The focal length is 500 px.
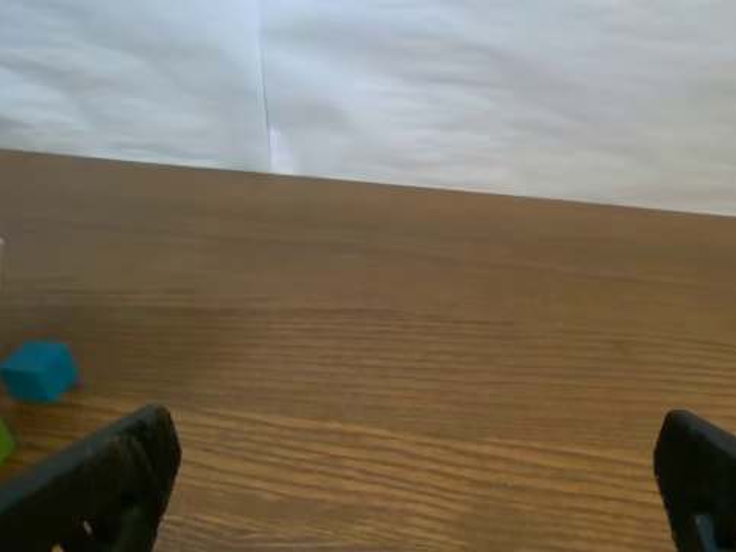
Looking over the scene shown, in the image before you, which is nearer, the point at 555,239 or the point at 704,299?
the point at 704,299

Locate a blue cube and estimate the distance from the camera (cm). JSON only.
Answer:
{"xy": [40, 370], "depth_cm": 31.8}

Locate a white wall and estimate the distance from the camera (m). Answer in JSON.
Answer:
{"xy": [538, 92], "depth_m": 0.544}

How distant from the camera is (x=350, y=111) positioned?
59.4 cm

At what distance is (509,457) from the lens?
11.53 inches

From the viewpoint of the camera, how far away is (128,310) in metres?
0.41

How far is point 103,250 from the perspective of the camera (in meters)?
0.49

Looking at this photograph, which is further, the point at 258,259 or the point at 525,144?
the point at 525,144

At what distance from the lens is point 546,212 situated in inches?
22.86

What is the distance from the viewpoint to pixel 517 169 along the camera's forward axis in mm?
596

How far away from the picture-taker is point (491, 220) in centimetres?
55.8

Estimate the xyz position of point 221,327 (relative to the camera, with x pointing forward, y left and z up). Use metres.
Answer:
(0.393, 0.110, -0.039)

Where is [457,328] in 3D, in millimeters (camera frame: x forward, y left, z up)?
(396, -72, -42)

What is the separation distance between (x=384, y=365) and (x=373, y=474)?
90mm

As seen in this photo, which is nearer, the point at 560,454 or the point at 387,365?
the point at 560,454

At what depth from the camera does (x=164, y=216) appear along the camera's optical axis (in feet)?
1.80

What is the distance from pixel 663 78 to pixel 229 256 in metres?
0.49

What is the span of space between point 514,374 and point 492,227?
230mm

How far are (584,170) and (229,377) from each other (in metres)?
0.47
